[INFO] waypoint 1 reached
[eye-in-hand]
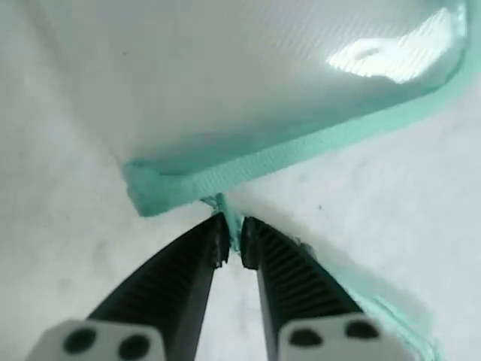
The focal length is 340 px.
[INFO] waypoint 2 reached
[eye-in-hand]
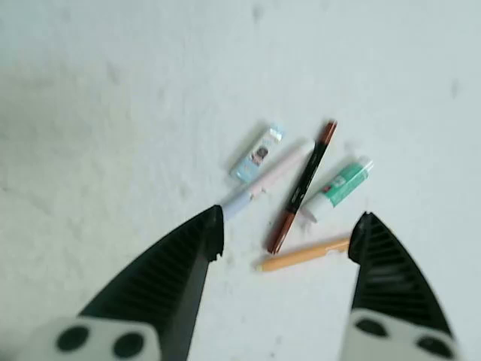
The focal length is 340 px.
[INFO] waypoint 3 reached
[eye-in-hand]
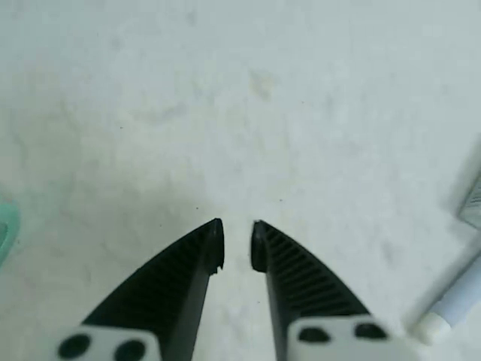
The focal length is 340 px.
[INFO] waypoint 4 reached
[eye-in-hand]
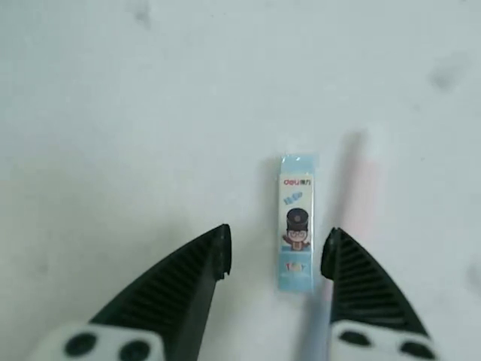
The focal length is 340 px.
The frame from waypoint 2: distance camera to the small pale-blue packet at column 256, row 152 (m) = 0.308
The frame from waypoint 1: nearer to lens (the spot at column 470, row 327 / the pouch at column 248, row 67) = pouch at column 248, row 67
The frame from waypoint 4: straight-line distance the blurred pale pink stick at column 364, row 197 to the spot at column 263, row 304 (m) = 0.072
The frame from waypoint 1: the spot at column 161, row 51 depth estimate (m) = 0.138
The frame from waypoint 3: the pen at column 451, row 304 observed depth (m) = 0.193
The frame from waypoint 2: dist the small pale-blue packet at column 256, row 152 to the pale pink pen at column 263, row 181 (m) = 0.027
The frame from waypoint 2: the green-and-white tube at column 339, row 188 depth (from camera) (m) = 0.320
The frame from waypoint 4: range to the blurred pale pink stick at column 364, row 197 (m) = 0.161
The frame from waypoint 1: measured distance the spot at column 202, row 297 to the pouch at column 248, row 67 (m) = 0.093
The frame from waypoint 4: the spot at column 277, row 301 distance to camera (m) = 0.168
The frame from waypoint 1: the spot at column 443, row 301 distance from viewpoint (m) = 0.186
